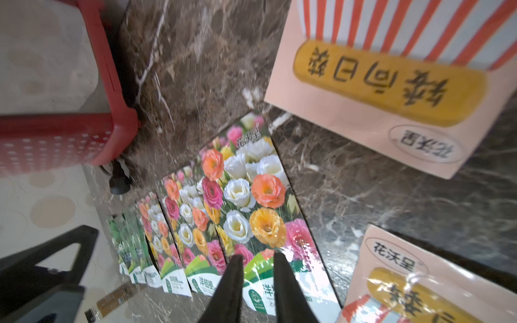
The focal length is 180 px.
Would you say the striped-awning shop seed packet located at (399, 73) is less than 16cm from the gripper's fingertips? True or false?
true
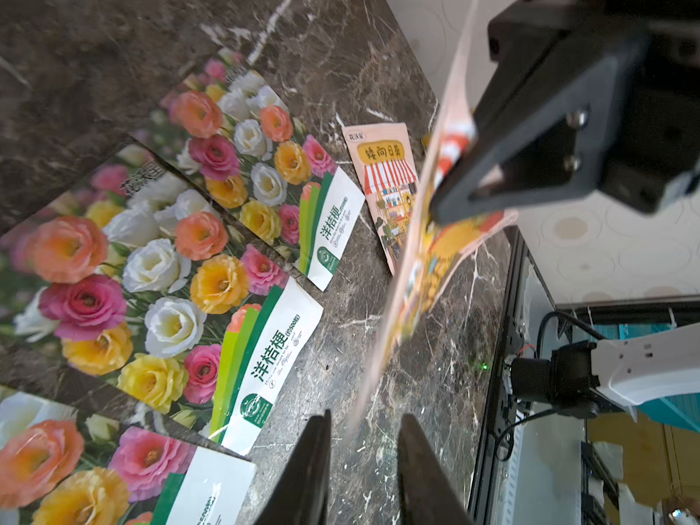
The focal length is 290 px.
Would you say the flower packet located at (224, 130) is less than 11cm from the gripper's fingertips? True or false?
false
